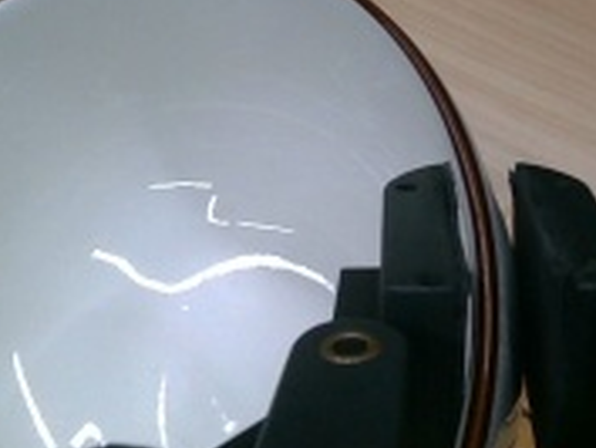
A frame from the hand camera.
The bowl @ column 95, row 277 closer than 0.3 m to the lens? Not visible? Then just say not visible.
Yes
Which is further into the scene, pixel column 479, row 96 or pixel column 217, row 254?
Pixel column 479, row 96
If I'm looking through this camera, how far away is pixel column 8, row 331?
0.185 m
